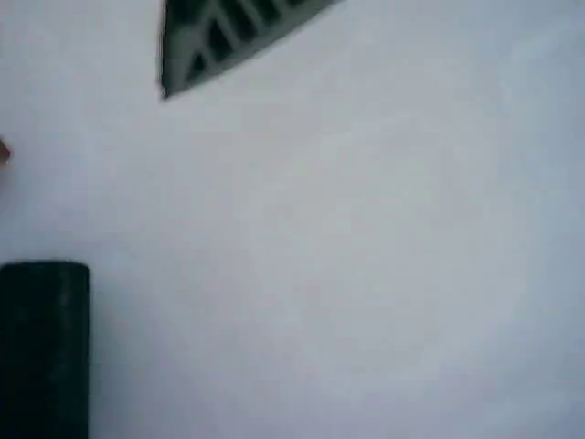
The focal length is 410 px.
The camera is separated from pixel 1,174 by 19.3cm.
